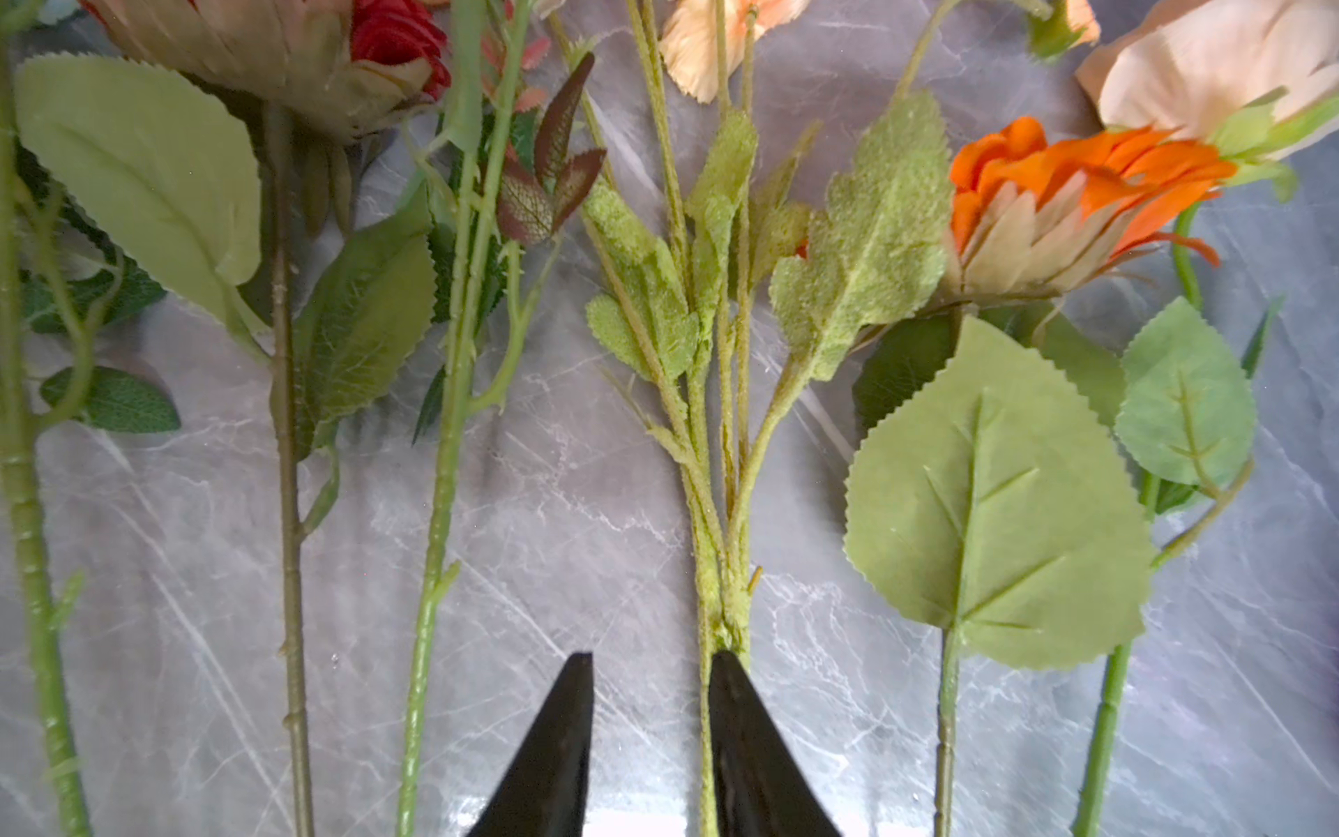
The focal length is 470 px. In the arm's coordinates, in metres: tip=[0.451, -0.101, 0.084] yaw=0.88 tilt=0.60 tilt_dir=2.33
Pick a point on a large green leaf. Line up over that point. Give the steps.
Large green leaf: at (997, 527)
Going straight down, the gripper lands at: (640, 594)
Gap right in the image ≈ 0.094 m
Gap up in the image ≈ 0.024 m
Image right, in the arm's axes = (cos(yaw), sin(yaw)) = (cos(0.88), sin(0.88)) = (0.637, 0.771)
Image up, in the arm's axes = (-sin(yaw), cos(yaw)) = (-0.771, 0.637)
Move = gap right × image right + gap up × image up = 0.094 × (0.637, 0.771) + 0.024 × (-0.771, 0.637) = (0.041, 0.088) m
Goal = tip + move = (0.451, -0.101) + (0.041, 0.088) = (0.492, -0.013) m
Distance to move = √(0.041² + 0.088²) = 0.097 m
Lined up to begin with (within 0.02 m)? 0.097 ≥ 0.02, so no
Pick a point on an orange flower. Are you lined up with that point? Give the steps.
Orange flower: at (1057, 210)
Going straight down, the gripper lands at: (640, 594)
Gap right in the image ≈ 0.093 m
Gap up in the image ≈ 0.093 m
Image right, in the arm's axes = (cos(yaw), sin(yaw)) = (cos(0.88), sin(0.88)) = (0.637, 0.771)
Image up, in the arm's axes = (-sin(yaw), cos(yaw)) = (-0.771, 0.637)
Move = gap right × image right + gap up × image up = 0.093 × (0.637, 0.771) + 0.093 × (-0.771, 0.637) = (-0.012, 0.131) m
Goal = tip + move = (0.451, -0.101) + (-0.012, 0.131) = (0.439, 0.030) m
Distance to move = √((-0.012)² + 0.131²) = 0.132 m
Lined up (within 0.02 m)? 0.132 ≥ 0.02, so no
